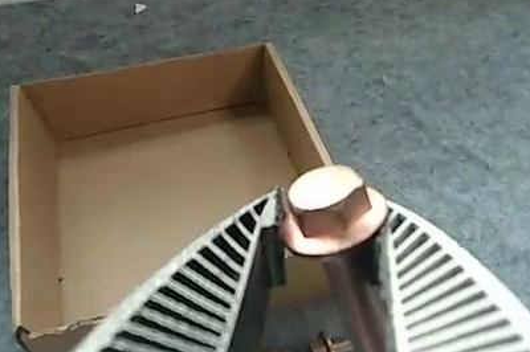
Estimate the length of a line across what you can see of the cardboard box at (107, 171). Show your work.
Actual size ≈ 17.8 cm
Edge pixels: (11, 243), (273, 49)
Size in the image = √((273 - 11)² + (243 - 49)²) = 326 px
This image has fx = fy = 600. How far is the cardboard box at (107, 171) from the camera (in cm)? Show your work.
Distance from the camera = focal length · actual size / size in the image = 600 · 17.8 / 326 = 32.8 cm
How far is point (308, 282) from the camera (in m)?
0.293
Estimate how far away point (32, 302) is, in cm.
25.4
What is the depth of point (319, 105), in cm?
41.0
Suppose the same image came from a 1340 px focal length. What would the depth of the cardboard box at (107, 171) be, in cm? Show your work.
Distance from the camera = focal length · actual size / size in the image = 1340 · 17.8 / 326 = 73.2 cm
